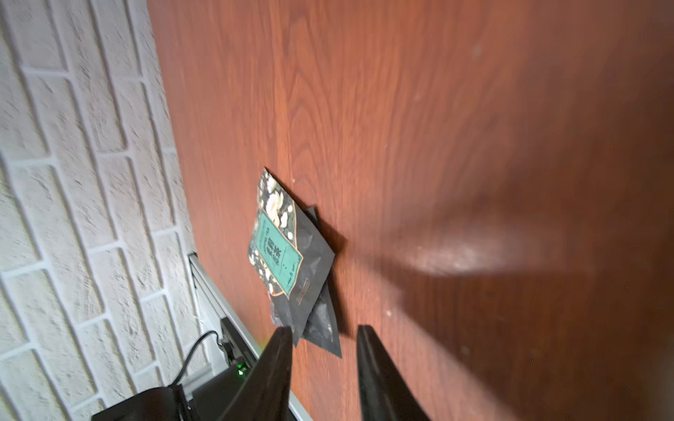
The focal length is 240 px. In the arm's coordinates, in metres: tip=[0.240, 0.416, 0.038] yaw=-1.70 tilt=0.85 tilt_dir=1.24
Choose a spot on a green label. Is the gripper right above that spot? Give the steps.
Green label: at (281, 252)
Where the gripper would land: (372, 308)
Gap right in the picture ≈ -0.068 m
Gap up in the picture ≈ 0.004 m
Picture right, in the arm's axes = (cos(yaw), sin(yaw)) = (cos(-1.70), sin(-1.70)) = (-0.129, -0.992)
Picture up, in the arm's axes = (-sin(yaw), cos(yaw)) = (0.992, -0.129)
Move = gap right × picture right + gap up × picture up = -0.068 × (-0.129, -0.992) + 0.004 × (0.992, -0.129) = (0.013, 0.067) m
Goal = tip + move = (0.240, 0.416) + (0.013, 0.067) = (0.253, 0.483) m
Length of the move = √(0.013² + 0.067²) = 0.068 m
Lined up (within 0.02 m)? 0.068 ≥ 0.02, so no
